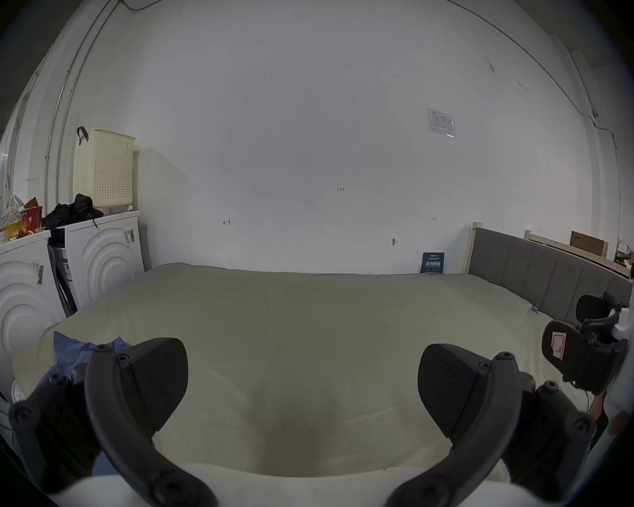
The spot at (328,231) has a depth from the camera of 1142 millimeters.
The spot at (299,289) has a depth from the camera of 907 millimeters.
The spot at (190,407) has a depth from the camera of 288 millimeters.
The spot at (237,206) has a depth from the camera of 1084 millimeters.
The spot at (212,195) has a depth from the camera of 1058 millimeters.
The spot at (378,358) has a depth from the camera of 487 millimeters.
